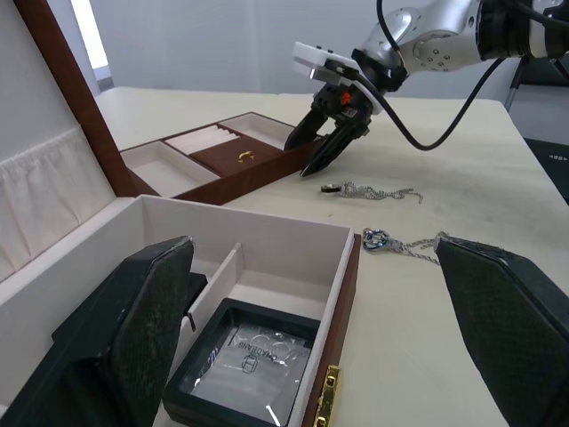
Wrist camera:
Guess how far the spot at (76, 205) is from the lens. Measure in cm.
25.5 centimeters.
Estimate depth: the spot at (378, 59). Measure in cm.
36.2 centimeters from the camera.
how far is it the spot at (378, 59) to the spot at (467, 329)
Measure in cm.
Somewhere around 33.7 centimeters.
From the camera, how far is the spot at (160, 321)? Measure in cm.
It's roughly 7.5 centimeters from the lens.
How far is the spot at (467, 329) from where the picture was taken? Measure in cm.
8.6 centimeters, roughly.
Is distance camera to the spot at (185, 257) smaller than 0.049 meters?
Nope.
